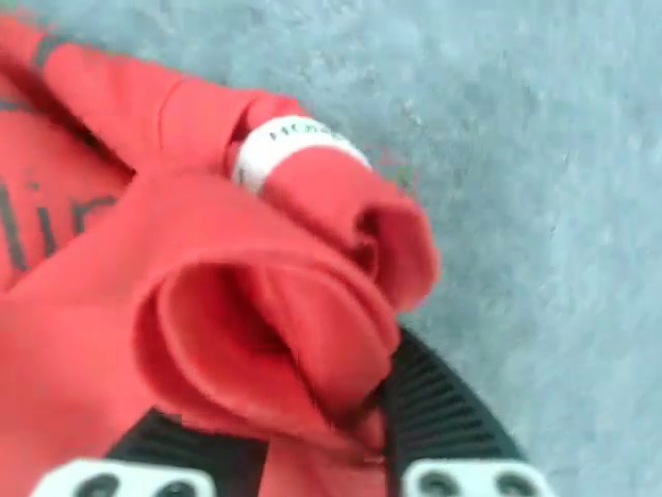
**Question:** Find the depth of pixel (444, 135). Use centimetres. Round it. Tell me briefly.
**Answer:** The distance between the lens and pixel (444, 135) is 18 centimetres.

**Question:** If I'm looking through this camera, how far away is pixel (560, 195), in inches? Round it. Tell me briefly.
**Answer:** The range from the camera to pixel (560, 195) is 8 inches.

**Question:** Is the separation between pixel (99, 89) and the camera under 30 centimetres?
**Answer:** Yes

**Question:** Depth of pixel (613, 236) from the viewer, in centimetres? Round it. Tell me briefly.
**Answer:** The range from the camera to pixel (613, 236) is 22 centimetres.

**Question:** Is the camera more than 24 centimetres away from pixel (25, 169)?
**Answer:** No

